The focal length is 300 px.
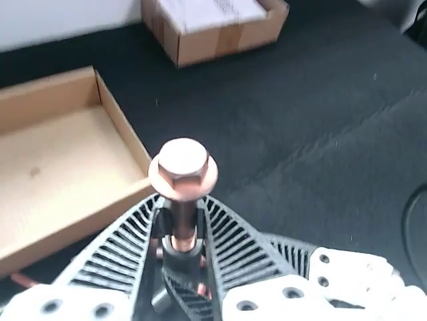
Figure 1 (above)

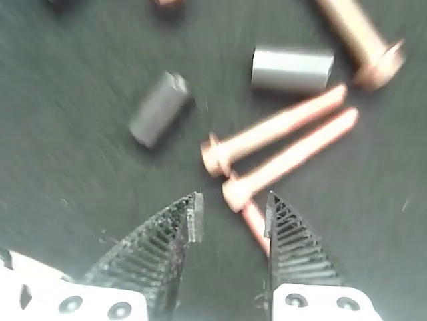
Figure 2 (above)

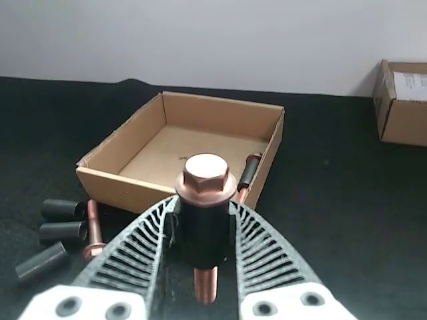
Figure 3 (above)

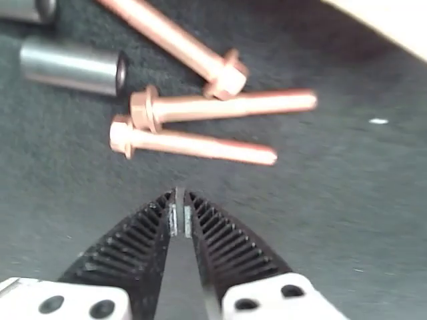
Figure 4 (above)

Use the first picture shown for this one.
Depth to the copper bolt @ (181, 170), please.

87 millimetres

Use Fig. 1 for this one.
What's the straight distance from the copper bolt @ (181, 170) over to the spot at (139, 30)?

400 millimetres

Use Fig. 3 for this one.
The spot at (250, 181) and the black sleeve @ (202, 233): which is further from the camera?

the spot at (250, 181)

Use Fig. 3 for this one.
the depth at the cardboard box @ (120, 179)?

262 millimetres

